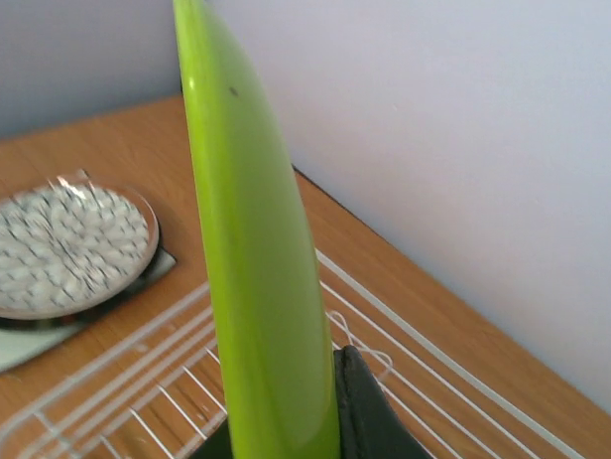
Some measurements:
Camera-to-floral plate range (centimeters)? Digits only.
45.5

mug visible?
No

